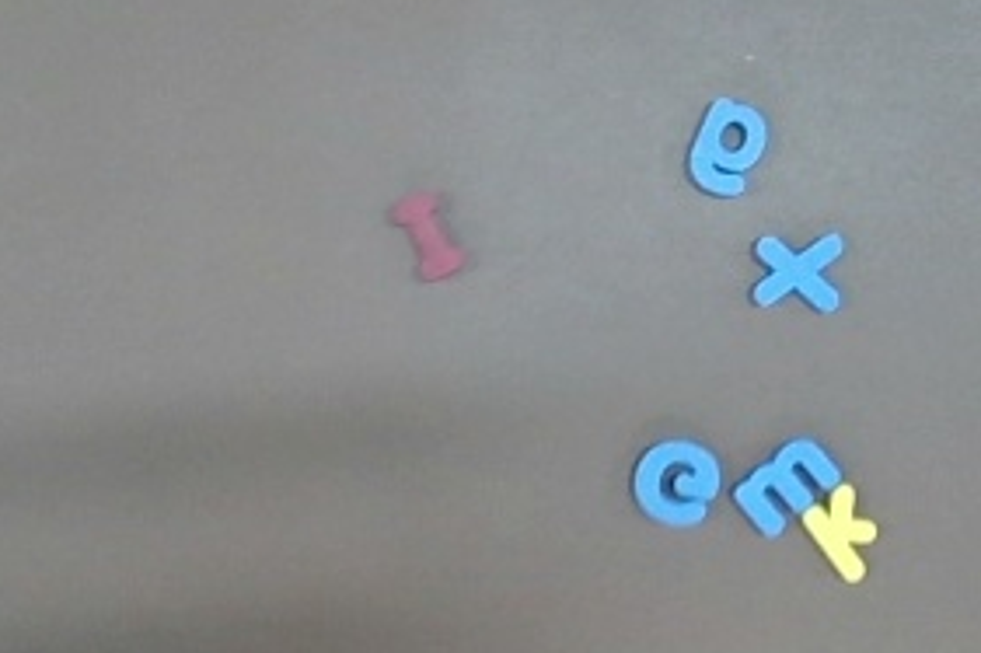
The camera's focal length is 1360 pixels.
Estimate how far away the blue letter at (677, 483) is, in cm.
51.6
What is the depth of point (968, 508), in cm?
51.5
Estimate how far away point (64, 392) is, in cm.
51.7
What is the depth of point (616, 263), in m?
0.507
